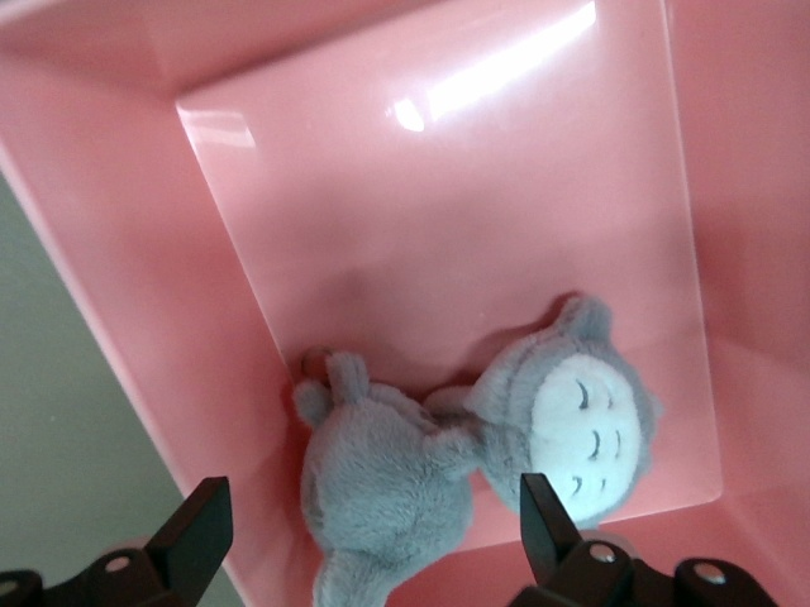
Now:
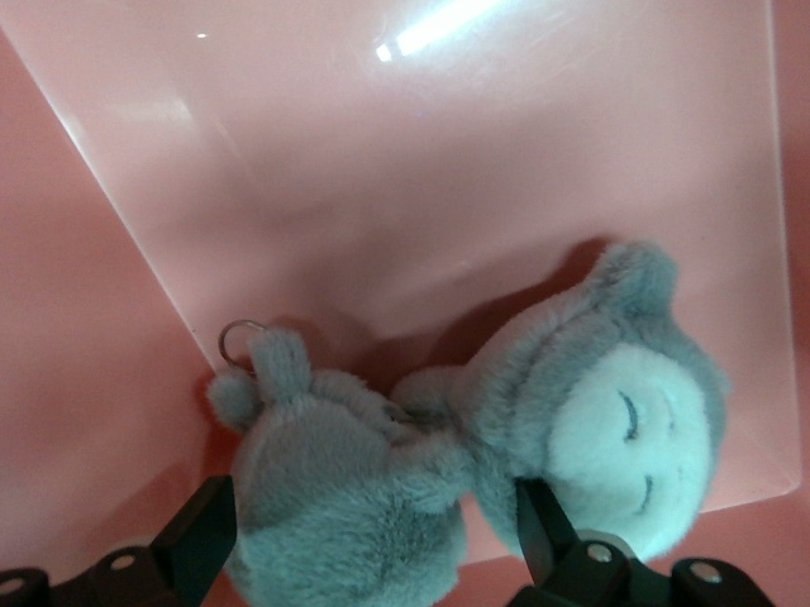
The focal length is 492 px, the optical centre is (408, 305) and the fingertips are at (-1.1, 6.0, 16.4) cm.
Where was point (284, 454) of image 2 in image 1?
[351, 435]
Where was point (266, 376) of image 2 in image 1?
[339, 382]
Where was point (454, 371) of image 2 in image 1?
[468, 388]
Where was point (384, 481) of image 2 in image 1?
[419, 455]
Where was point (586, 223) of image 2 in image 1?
[560, 279]
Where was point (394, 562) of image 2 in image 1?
[423, 512]
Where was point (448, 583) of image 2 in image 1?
[459, 536]
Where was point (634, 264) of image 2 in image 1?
[584, 307]
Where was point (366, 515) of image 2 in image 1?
[407, 478]
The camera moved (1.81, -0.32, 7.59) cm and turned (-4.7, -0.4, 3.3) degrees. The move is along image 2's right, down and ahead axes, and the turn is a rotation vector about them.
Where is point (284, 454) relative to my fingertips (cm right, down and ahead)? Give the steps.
Match in image 1: (351, 435)
Lens distortion: small
With the camera's turn undone = (351, 435) rotated by (4.7, 0.4, -3.3) degrees = (362, 395)
Shift in x = 362 - 284 = 78 px
Pixels from centre = 362 - 408 = -46 px
Depth = (focal length * move right - pixels from centre * move ahead) / shift = (492 * 1.81 - (-46) * 7.59) / 78 = (890.52 - (-349.14)) / 78 = 1239.66 / 78 = 15.9 cm
Right of the camera = (x - centre x) * depth / focal length = (284 - 408) * 15.9 / 492 = -4.0 cm
Down from the camera = (y - centre y) * depth / focal length = (454 - 305) * 15.9 / 492 = 4.8 cm
Offset = (right, down, depth) - fingertips = (-4.0, 4.8, 15.9) - (-1.1, 6.0, 16.4) = (-2.9, -1.2, -0.5) cm
Between the fingers? maybe
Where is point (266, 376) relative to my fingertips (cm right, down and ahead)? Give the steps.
Match in image 1: (339, 382)
Lens distortion: small
With the camera's turn undone = (339, 382) rotated by (4.7, 0.4, -3.3) degrees = (346, 345)
Shift in x = 346 - 266 = 80 px
Pixels from centre = 346 - 408 = -62 px
Depth = (focal length * move right - pixels from centre * move ahead) / shift = (492 * 1.81 - (-62) * 7.59) / 80 = (890.52 - (-470.58)) / 80 = 1361.1 / 80 = 17.0 cm
Right of the camera = (x - centre x) * depth / focal length = (266 - 408) * 17.0 / 492 = -4.9 cm
Down from the camera = (y - centre y) * depth / focal length = (376 - 305) * 17.0 / 492 = 2.5 cm
Offset = (right, down, depth) - fingertips = (-4.9, 2.5, 17.0) - (-1.1, 6.0, 16.4) = (-3.8, -3.5, 0.6) cm
Between the fingers? no
